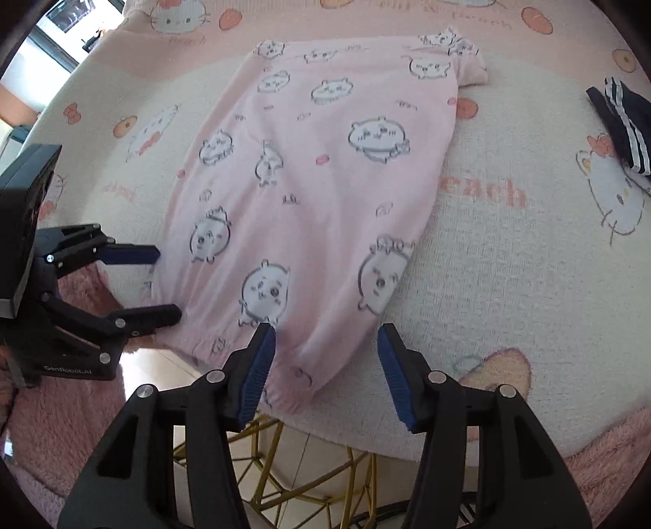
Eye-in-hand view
Operator: Point (321, 145) to point (335, 324), how far?
A) 21.3 centimetres
B) 12.2 centimetres
Robot: B) 12.2 centimetres
Operator: Point (237, 177) to point (247, 396), how far?
A) 15.9 centimetres
B) 7.5 centimetres
Robot: A) 15.9 centimetres
Operator: Point (126, 270) to point (320, 276), how far?
A) 43.4 centimetres
B) 9.9 centimetres
C) 20.7 centimetres
Robot: C) 20.7 centimetres
Operator: Which one is closer to the lens, point (359, 158) or point (247, 396), in this image?
A) point (247, 396)
B) point (359, 158)
Robot: A) point (247, 396)
Operator: Does point (320, 276) sit beyond the 10 centimetres mark from the camera?
A) Yes
B) No
Robot: A) Yes
Operator: What depth does the camera see point (321, 145) at?
A) 16.3 centimetres
B) 3.5 centimetres
C) 7.6 centimetres
D) 1.6 centimetres
Robot: A) 16.3 centimetres
Operator: Which is farther away in this picture, point (237, 177) or point (335, 324)?
A) point (237, 177)
B) point (335, 324)
Robot: A) point (237, 177)
Operator: What's the distance to point (126, 270) from the camera position?
A) 19.7 centimetres
B) 13.5 centimetres
C) 28.9 centimetres
D) 9.2 centimetres
Robot: A) 19.7 centimetres
